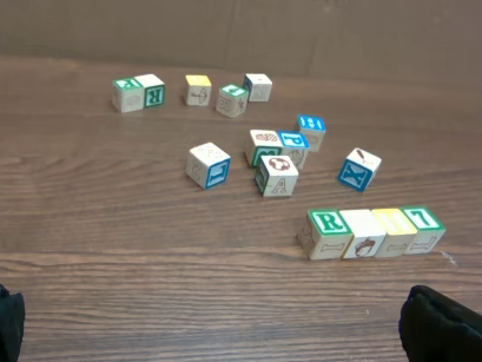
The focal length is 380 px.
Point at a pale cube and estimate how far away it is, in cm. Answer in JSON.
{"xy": [263, 143], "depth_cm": 40.0}
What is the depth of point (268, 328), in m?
0.267
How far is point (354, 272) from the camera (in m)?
0.316
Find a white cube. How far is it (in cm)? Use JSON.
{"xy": [209, 160], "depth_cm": 36.4}
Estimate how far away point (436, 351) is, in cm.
7.5
